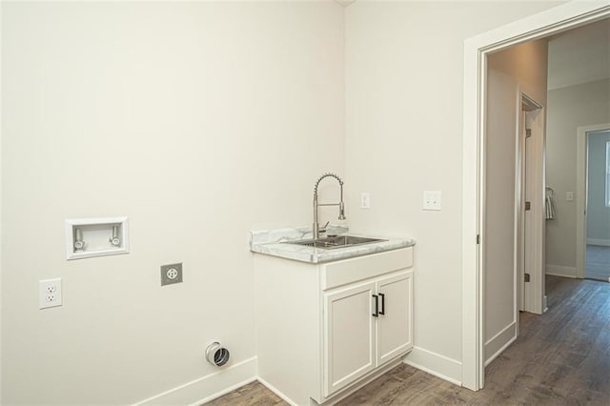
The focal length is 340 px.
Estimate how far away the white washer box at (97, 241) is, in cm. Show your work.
Opposite edges: (65, 239), (128, 236)
Real size ≈ 30.5 cm
Apparent size = sqrt((128 - 65)^2 + (239 - 236)^2) = 63 px
Distance = focal length * real size / apparent size = 340 * 30.5 / 63 = 164.6 cm
